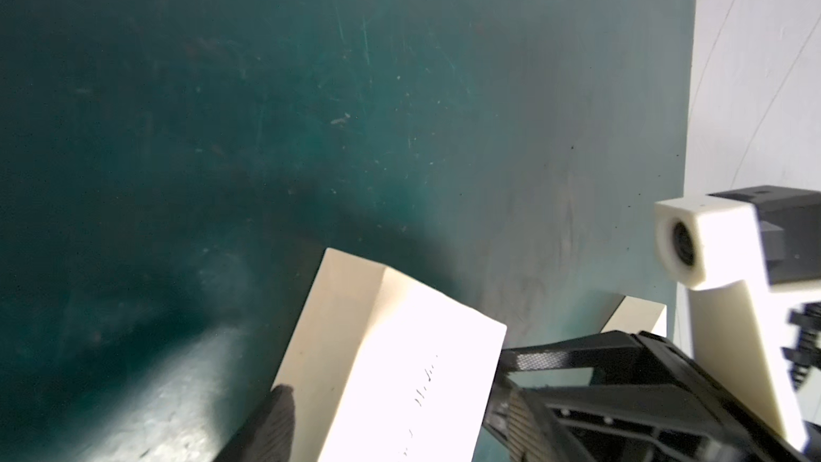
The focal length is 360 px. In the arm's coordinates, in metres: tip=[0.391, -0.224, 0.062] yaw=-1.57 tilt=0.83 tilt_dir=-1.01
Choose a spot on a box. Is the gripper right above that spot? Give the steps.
Box: at (394, 368)
Where the gripper would land: (371, 388)
Gap right in the picture ≈ 0.009 m
Gap up in the picture ≈ 0.003 m
Picture right, in the arm's axes = (cos(yaw), sin(yaw)) = (cos(-1.57), sin(-1.57)) = (0.001, -1.000)
Picture up, in the arm's axes = (-sin(yaw), cos(yaw)) = (1.000, 0.001)
Move = gap right · picture right + gap up · picture up = 0.009 · (0.001, -1.000) + 0.003 · (1.000, 0.001) = (0.003, -0.009) m
Target = tip + move = (0.391, -0.224) + (0.003, -0.009) = (0.394, -0.233) m
Length of the move = √(0.003² + (-0.009)²) = 0.009 m
Lined up (within 0.02 m)? 0.009 < 0.02, so yes
